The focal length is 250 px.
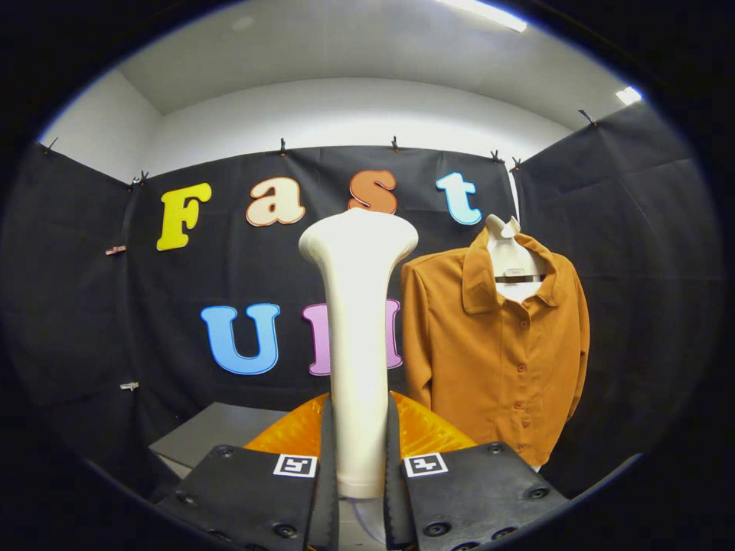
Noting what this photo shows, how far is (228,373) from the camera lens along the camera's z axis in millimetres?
766

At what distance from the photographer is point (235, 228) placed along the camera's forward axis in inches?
32.62

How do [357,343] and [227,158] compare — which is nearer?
[357,343]

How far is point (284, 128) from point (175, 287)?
0.925m

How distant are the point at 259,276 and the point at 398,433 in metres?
0.853

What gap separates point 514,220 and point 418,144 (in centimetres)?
86.3

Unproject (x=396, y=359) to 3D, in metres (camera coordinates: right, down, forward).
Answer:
(0.107, 0.343, 0.849)

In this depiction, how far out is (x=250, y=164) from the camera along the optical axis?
2.826ft

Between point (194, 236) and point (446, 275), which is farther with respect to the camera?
point (194, 236)

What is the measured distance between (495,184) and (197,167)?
1412mm

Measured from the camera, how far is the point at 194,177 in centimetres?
80.2

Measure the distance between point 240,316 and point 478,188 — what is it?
1206mm

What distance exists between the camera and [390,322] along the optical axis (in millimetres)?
872

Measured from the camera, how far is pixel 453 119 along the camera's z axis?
3.670ft

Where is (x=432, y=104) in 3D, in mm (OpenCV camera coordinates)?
(392, -1180, 1120)

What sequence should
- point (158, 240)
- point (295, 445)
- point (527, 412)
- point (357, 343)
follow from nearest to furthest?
point (295, 445), point (357, 343), point (527, 412), point (158, 240)

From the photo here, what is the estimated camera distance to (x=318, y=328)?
85.6 centimetres

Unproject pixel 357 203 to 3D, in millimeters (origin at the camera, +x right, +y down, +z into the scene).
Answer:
(-36, -324, 939)

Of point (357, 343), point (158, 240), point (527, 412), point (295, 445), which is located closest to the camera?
point (295, 445)

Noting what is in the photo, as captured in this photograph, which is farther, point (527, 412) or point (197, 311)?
point (197, 311)

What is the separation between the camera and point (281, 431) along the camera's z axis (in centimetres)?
8.1

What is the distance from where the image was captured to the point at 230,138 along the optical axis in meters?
0.881

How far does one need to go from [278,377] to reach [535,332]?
0.827 m
